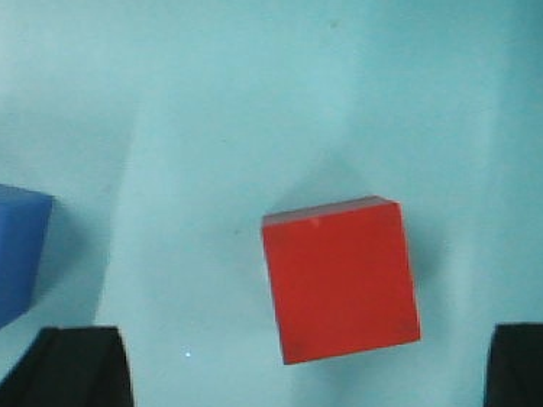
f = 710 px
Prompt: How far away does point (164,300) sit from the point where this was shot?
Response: roughly 21.5 centimeters

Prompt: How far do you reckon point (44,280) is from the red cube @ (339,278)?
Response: roughly 9.0 centimeters

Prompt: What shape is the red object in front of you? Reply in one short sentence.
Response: The red object is a cube.

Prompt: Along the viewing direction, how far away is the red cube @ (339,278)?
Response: roughly 18.3 centimeters

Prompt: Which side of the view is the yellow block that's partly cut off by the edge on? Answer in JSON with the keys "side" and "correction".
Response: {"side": "left", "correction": "The block cut off by the edge is blue, not yellow."}

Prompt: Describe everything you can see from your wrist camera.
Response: A red cube sits on a smooth, pale blue surface, slightly right of centre. Part of a blue block shows at the left edge. Two dark gripper fingers are visible at the bottom left and bottom right corners.

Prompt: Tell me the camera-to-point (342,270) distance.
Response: roughly 18.3 centimeters

